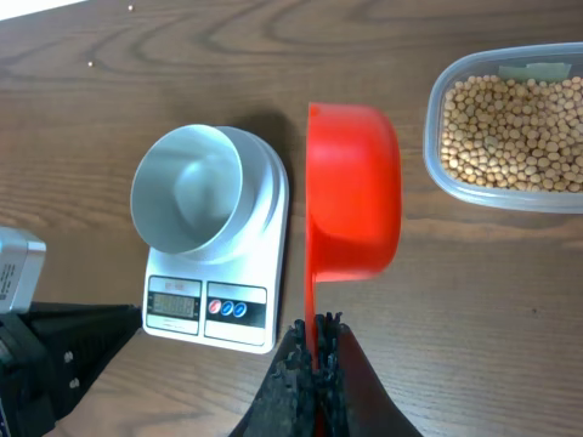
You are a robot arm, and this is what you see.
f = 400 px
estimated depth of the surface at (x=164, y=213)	39.3 centimetres
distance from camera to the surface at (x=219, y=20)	49.5 centimetres
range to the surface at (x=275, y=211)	38.3 centimetres
